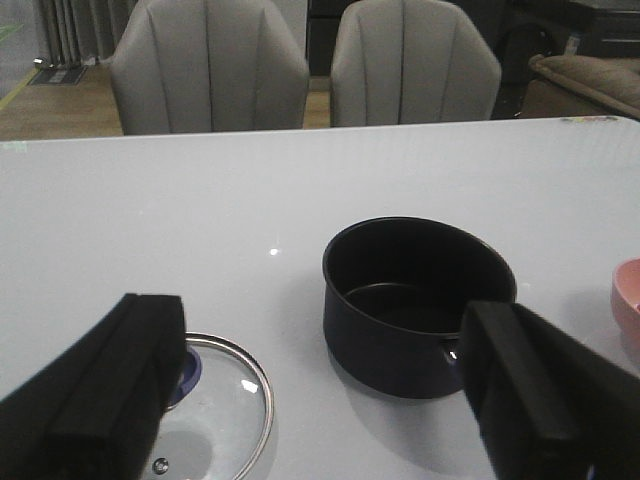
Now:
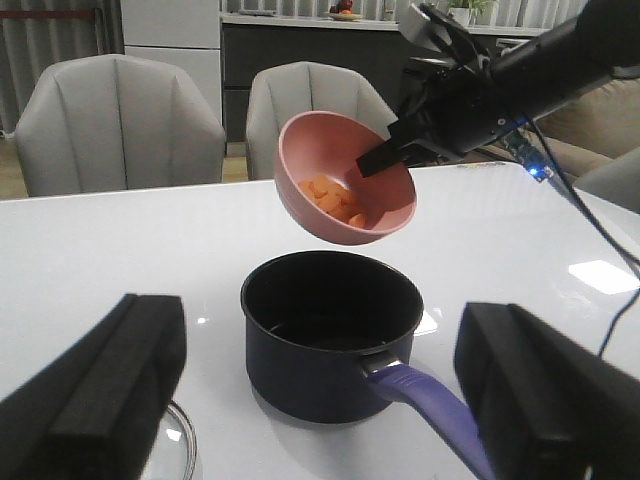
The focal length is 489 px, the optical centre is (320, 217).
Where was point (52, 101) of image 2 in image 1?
[145, 34]
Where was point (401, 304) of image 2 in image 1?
[489, 282]
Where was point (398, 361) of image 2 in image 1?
hidden
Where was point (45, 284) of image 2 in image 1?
[138, 225]
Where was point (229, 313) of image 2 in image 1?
[308, 269]
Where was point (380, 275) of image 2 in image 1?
[468, 249]
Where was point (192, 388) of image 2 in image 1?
[271, 345]
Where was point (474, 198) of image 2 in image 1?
[578, 158]
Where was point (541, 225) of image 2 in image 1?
out of view
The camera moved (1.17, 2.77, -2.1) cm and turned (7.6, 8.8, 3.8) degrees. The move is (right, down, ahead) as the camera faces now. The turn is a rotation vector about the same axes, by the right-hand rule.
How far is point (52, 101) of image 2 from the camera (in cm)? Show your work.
Same point in image 1: (145, 34)
Lens distortion: small
With the camera's turn undone = (145, 34) rotated by (-7.6, -8.8, -3.8) degrees = (53, 109)
Parallax in y = 109 - 101 = 8 px, too small to triangulate
Depth ≈ 117.7 cm
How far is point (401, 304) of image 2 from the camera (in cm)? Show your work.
Same point in image 1: (489, 282)
Lens distortion: small
With the camera's turn undone = (489, 282) rotated by (-7.6, -8.8, -3.8) degrees = (418, 337)
Parallax in y = 337 - 304 = 33 px
Pixels from centre = 337 - 217 = 120 px
Depth = (focal length × move down - pixels from centre × move ahead) / parallax = (489 × 2.77 - 120 × (-2.1)) / 33 = (1354.53 - (-252)) / 33 = 1606.53 / 33 = 48.7 cm
